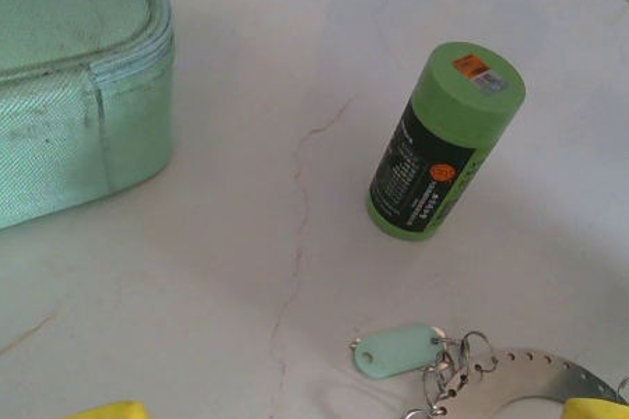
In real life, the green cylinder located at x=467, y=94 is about 11.3 cm long.
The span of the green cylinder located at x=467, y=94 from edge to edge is 4.5 cm.
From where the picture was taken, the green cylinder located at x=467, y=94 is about 24.8 cm away.
